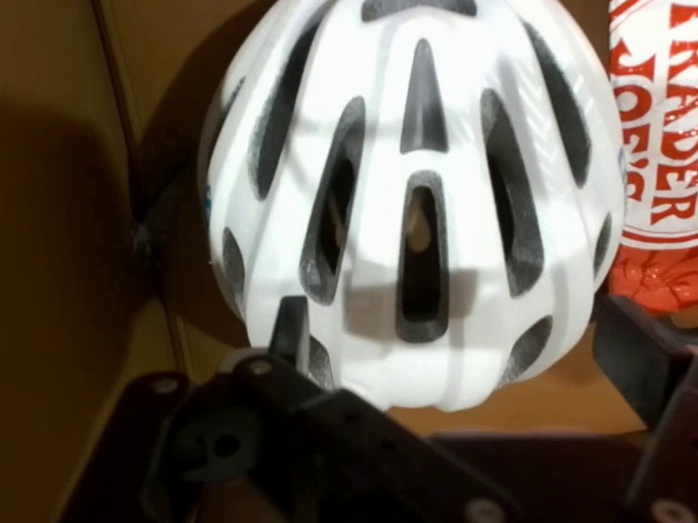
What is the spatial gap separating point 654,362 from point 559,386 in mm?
324

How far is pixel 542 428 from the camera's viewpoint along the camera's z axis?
0.467 meters

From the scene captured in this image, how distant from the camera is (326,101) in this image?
0.186 metres

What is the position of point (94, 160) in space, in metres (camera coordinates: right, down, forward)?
(-0.130, -0.052, 0.276)

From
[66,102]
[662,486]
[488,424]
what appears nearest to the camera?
[662,486]

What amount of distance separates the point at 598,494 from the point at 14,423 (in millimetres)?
195

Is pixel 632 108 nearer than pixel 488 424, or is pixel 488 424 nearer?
pixel 632 108

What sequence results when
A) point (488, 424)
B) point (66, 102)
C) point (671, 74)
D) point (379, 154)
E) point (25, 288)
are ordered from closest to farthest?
point (379, 154), point (25, 288), point (66, 102), point (671, 74), point (488, 424)

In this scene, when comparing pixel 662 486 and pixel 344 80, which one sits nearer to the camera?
pixel 662 486

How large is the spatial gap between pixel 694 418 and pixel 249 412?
8.3 centimetres

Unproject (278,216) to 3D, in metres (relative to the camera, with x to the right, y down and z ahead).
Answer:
(-0.025, -0.016, 0.192)

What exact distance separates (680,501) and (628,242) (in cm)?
28.3

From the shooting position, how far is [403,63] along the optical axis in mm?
181

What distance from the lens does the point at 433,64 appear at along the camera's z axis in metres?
0.180

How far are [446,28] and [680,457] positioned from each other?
14.8 centimetres

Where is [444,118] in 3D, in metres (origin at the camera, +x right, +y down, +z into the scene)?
(0.033, -0.049, 0.181)

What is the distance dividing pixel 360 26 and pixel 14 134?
134 mm

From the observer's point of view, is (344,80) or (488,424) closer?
(344,80)

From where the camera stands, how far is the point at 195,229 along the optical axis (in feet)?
1.123

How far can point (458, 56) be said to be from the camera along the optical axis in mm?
180

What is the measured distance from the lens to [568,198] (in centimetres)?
19.0

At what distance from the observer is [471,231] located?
0.186m

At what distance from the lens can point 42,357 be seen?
21.6cm
